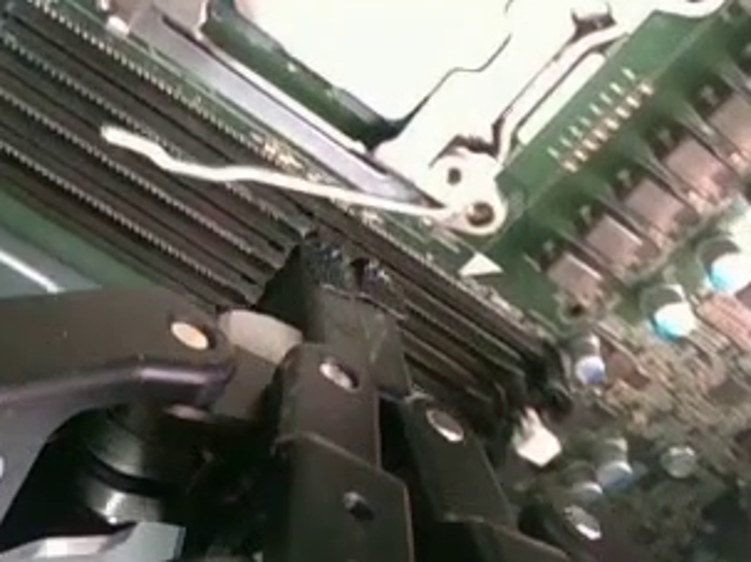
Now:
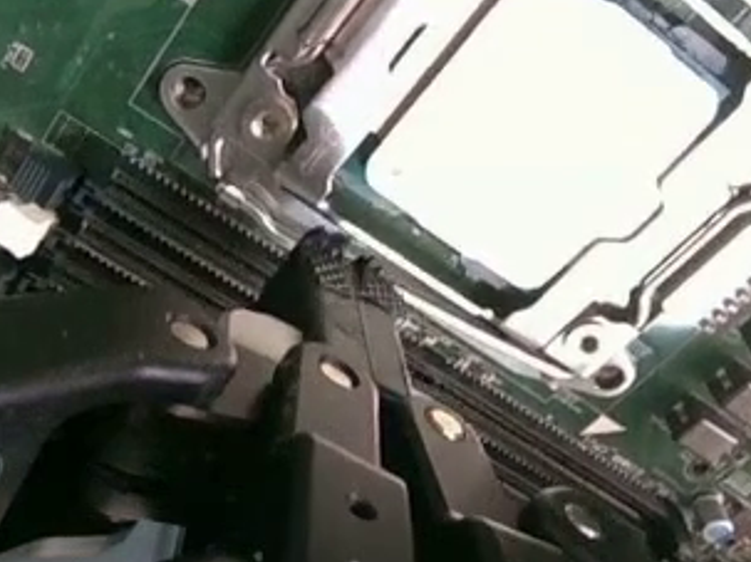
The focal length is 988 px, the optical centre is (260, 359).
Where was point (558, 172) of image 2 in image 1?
[411, 0]
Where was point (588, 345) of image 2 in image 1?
[452, 176]
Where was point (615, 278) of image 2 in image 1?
[476, 111]
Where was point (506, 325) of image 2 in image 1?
[377, 158]
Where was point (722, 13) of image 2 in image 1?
out of view
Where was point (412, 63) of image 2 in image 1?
out of view
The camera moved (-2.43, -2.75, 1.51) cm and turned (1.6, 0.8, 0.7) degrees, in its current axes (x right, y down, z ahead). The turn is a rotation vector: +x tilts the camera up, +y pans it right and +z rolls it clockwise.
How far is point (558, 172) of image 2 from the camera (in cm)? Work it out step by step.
Same point in image 1: (411, 0)
Lens distortion: small
Corrected for the turn = (411, 0) rotated by (-1.6, -0.8, -0.7) degrees = (391, 30)
Parallax in x = 391 - 558 = -167 px
Pixels from centre = 391 - 260 = 131 px
Depth = (focal length * move right - pixels from centre * move ahead) / parallax = (988 * (-2.43) - 131 * 1.51) / (-167) = (-2400.84 - 197.81) / (-167) = -2598.65 / (-167) = 15.6 cm
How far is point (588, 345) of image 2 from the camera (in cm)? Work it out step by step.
Same point in image 1: (452, 176)
Lens distortion: small
Corrected for the turn = (452, 176) rotated by (-1.6, -0.8, -0.7) degrees = (435, 203)
Parallax in x = 435 - 588 = -153 px
Pixels from centre = 435 - 260 = 175 px
Depth = (focal length * move right - pixels from centre * move ahead) / parallax = (988 * (-2.43) - 175 * 1.51) / (-153) = (-2400.84 - 264.25) / (-153) = -2665.09 / (-153) = 17.4 cm
